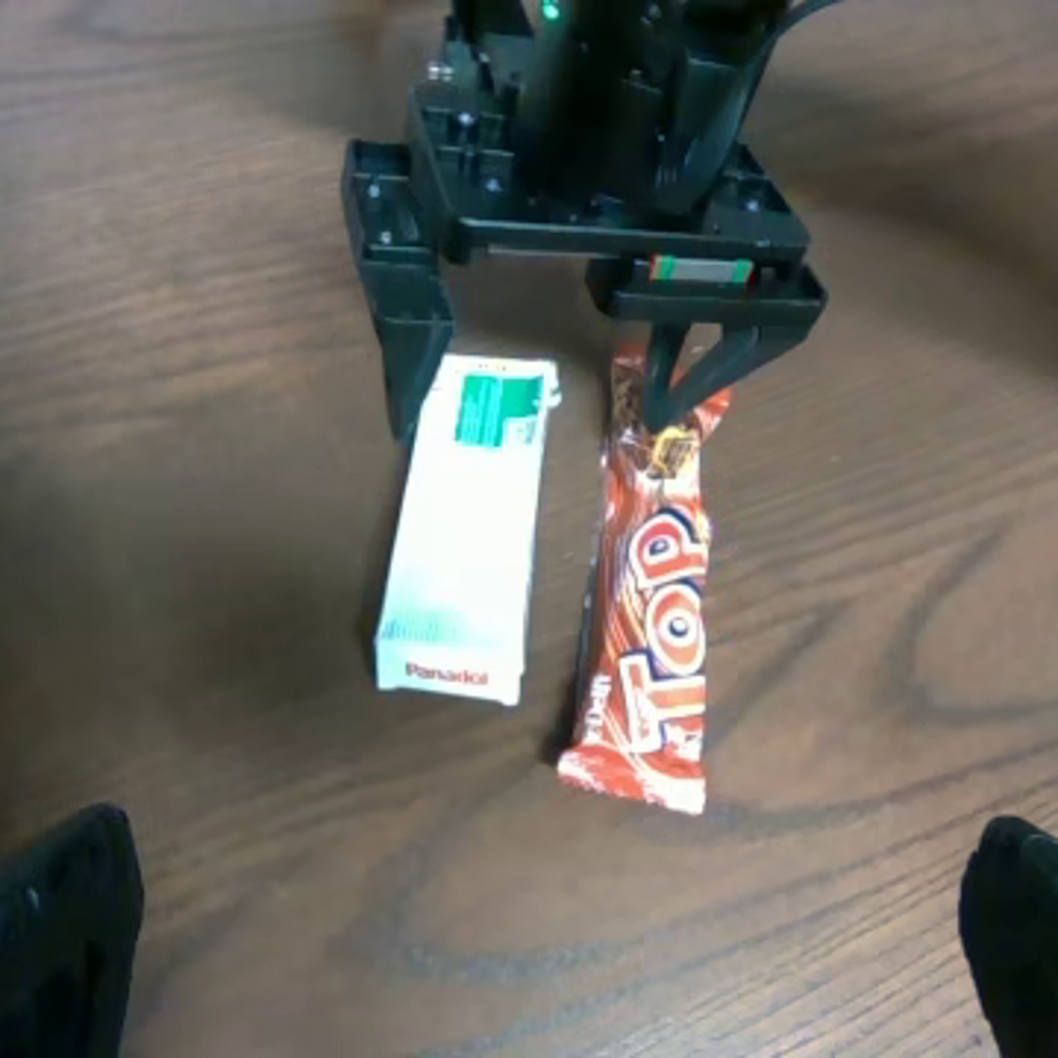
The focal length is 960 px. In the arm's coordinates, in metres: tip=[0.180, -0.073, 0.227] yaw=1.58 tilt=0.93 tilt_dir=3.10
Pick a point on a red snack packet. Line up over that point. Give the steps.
Red snack packet: pixel (630, 759)
Going straight down, the gripper lands at: (490, 969)
Offset right in the picture ≈ 0.045 m
Offset up in the picture ≈ 0.067 m
Picture right, in the arm's axes = (cos(yaw), sin(yaw)) = (cos(1.58), sin(1.58)) = (-0.009, 1.000)
Picture up, in the arm's axes = (-sin(yaw), cos(yaw)) = (-1.000, -0.009)
Move = offset right * picture right + offset up * picture up = 0.045 * (-0.009, 1.000) + 0.067 * (-1.000, -0.009) = (-0.067, 0.044) m
New position = tip + move = (0.180, -0.073) + (-0.067, 0.044) = (0.113, -0.029) m
Distance to move = sqrt((-0.067)^2 + 0.044^2) = 0.080 m
Lined up before moving (within 0.02 m)? 0.080 >= 0.02, so no
